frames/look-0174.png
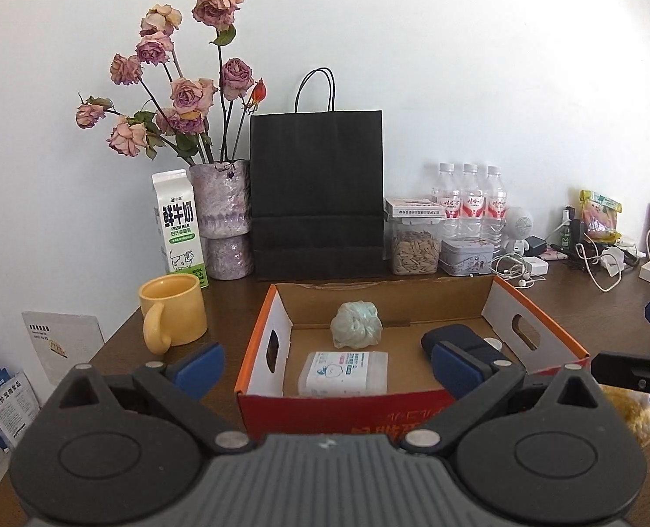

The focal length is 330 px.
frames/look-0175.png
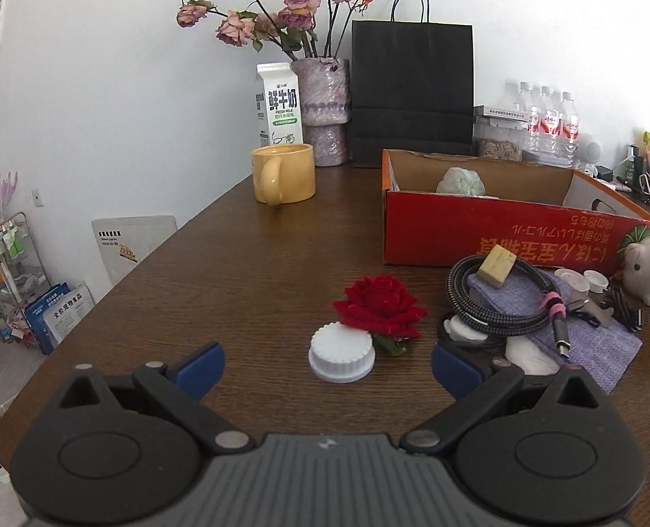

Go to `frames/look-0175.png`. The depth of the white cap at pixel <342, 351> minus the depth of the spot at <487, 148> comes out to -16.1 inches.
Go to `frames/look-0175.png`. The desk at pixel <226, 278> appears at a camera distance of 11.6 inches.
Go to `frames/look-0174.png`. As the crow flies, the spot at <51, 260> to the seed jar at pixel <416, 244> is 40.4 inches.
